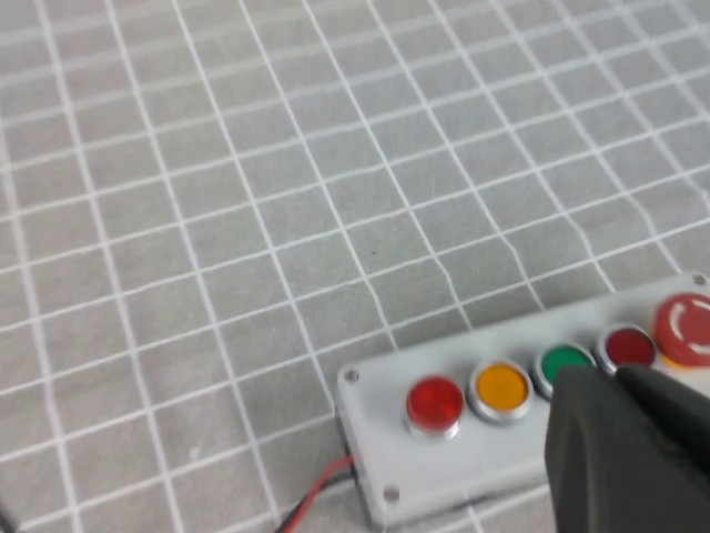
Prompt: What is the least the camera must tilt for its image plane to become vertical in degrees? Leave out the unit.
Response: 60

